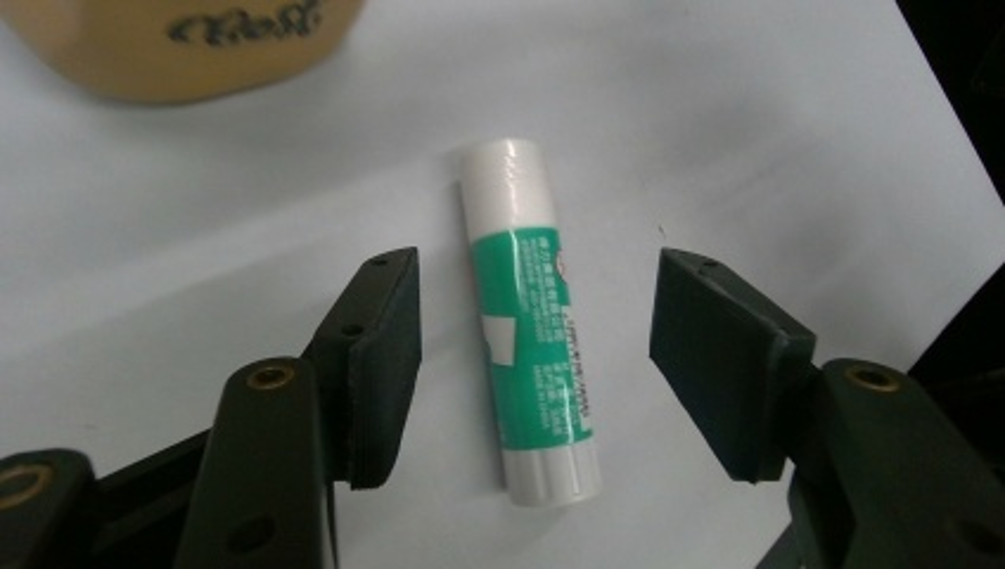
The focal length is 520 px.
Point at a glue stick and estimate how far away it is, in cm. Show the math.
Pixel: (534, 371)
Edges: (500, 140), (556, 503)
Size in pixels = √((556 - 500)² + (503 - 140)²) = 367 px
Actual size ≈ 9.7 cm
Depth = focal length × actual size / size in pixels = 520 × 9.7 / 367 = 13.7 cm
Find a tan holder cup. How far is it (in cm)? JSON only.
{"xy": [148, 50], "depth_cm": 10.3}
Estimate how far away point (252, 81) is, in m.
0.13
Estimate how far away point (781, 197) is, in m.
0.23
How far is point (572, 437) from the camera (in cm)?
13.1
